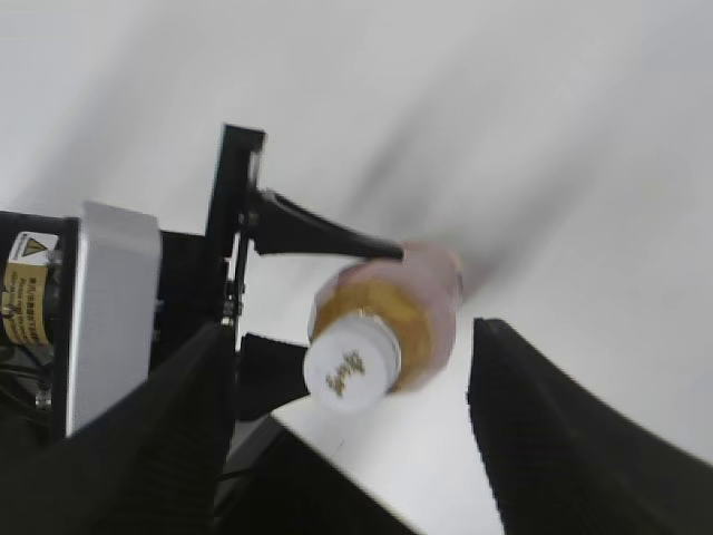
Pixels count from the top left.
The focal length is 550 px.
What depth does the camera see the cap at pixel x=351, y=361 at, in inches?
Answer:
7in, roughly.
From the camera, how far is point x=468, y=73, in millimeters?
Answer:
Approximately 416mm.
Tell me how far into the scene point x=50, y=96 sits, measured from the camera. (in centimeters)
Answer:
I'd estimate 53cm.
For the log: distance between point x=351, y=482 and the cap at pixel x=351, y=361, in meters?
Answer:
Just about 0.30m.
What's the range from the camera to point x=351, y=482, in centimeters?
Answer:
44cm, roughly.
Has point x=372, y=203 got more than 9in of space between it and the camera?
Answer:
yes
